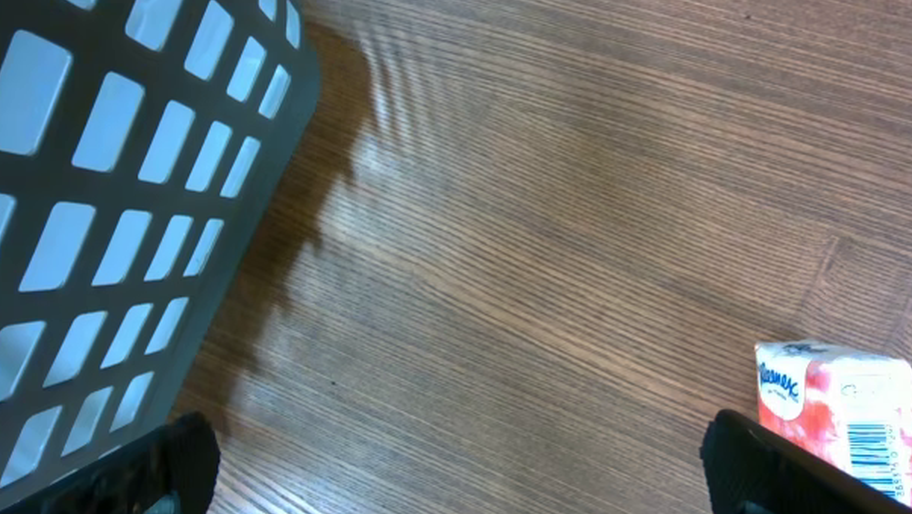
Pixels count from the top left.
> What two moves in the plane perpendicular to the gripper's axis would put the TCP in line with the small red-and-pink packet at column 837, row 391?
Go 12.6cm right and 3.7cm down.
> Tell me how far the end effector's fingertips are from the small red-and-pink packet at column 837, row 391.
Looks like 14.3cm.
